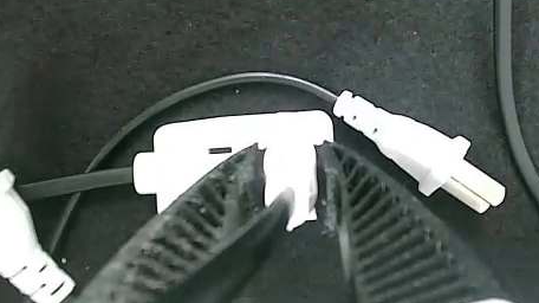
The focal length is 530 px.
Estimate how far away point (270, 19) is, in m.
0.163
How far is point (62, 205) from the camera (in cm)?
15.8
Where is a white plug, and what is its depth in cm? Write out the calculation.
Position in the image: (421, 149)
Edge pixels: (359, 132), (504, 190)
Size in the image = sqrt((504 - 359)^2 + (190 - 132)^2) = 156 px
Physical size: about 4.4 cm
Distance = focal length * physical size / size in the image = 530 * 4.4 / 156 = 14.9 cm
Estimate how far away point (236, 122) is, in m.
0.147
